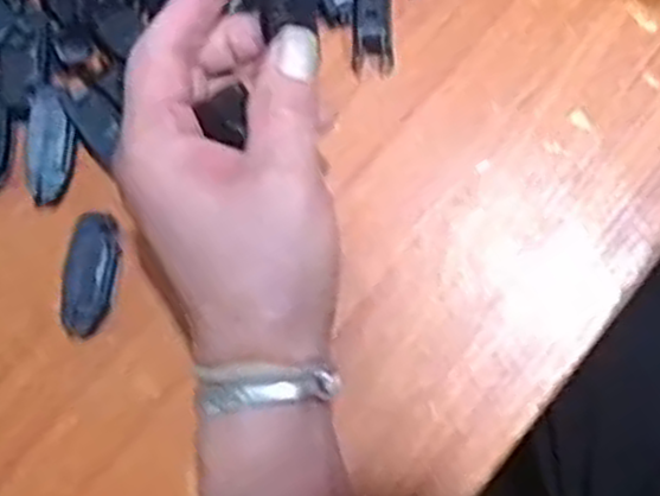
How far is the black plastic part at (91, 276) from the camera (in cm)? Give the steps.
Endpoints: (101, 212), (80, 340)
Actual span: about 5.3 cm
Span in pixels = sqrt((101 - 80)^2 + (340 - 212)^2) = 130 px
Focal length: about 910 px
Depth = focal length * actual span / span in pixels = 910 * 5.3 / 130 = 37.1 cm
